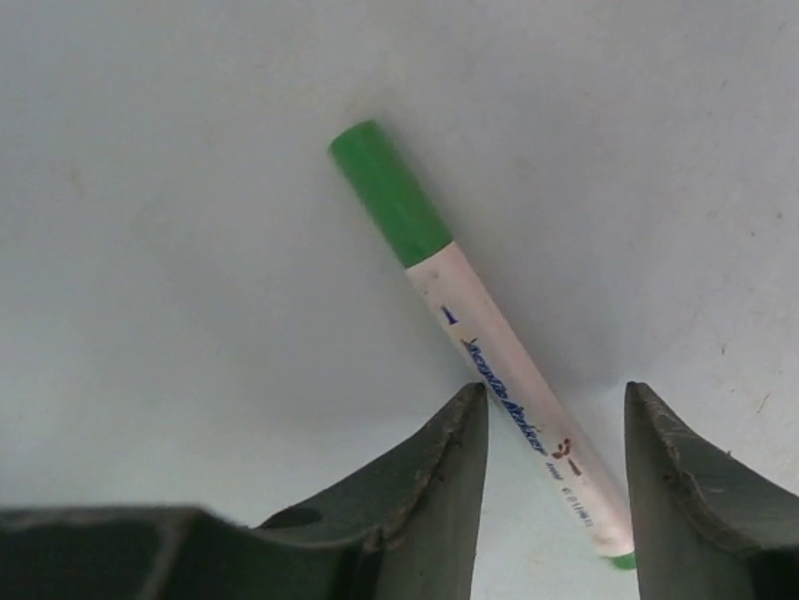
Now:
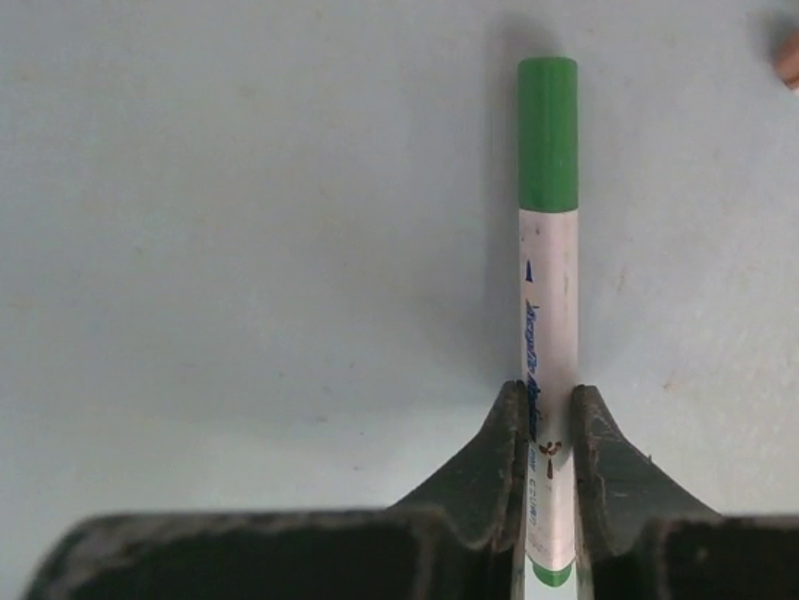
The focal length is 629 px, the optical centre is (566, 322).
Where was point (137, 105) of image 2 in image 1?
[430, 150]
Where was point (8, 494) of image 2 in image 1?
[179, 445]
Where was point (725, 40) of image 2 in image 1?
out of view
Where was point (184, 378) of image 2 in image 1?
[370, 385]
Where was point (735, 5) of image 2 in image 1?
out of view
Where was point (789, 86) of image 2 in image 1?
out of view
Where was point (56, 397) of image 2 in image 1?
[258, 370]
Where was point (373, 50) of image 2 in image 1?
[628, 159]
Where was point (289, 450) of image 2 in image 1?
hidden
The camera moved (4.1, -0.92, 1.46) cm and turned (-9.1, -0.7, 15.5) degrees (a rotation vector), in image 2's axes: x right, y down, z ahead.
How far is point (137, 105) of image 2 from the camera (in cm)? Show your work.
In image 1: (430, 150)
Lens distortion: small
Without the rotation = (430, 150) rotated by (9.1, 0.7, -15.5) degrees = (374, 84)
Disparity in x = 374 - 137 = 237 px
Pixels from centre = 374 - 566 = -192 px
Depth = (focal length × move right - pixels from centre × move ahead) / disparity = (629 × 4.1 - (-192) × 1.46) / 237 = (2578.9 - (-280.32)) / 237 = 2859.22 / 237 = 12.1 cm
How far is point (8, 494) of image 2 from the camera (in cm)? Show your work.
In image 1: (179, 445)
Lens distortion: small
Without the rotation = (179, 445) rotated by (9.1, 0.7, -15.5) degrees = (233, 438)
Disparity in x = 233 - 8 = 225 px
Pixels from centre = 233 - 566 = -333 px
Depth = (focal length × move right - pixels from centre × move ahead) / disparity = (629 × 4.1 - (-333) × 1.46) / 225 = (2578.9 - (-486.18)) / 225 = 3065.08 / 225 = 13.6 cm
